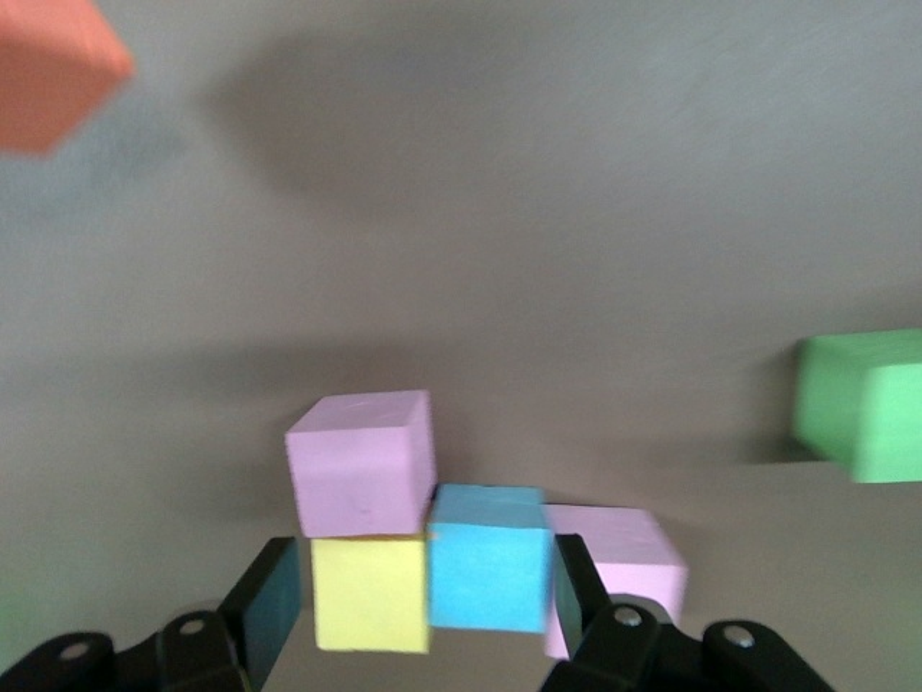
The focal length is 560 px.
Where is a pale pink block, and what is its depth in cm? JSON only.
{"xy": [360, 450], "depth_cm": 27.9}
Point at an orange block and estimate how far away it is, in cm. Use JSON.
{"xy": [65, 58], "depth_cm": 19.3}
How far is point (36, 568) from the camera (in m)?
0.387
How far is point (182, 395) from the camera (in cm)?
34.7
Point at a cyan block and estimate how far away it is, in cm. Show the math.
Pixel: (491, 537)
Edges: (486, 629), (492, 486)
Size in pixels = sqrt((492 - 486)^2 + (629 - 486)^2) = 143 px
True size ≈ 7.8 cm
Distance = focal length * true size / size in pixels = 560 * 7.8 / 143 = 30.5 cm
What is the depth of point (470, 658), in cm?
37.4
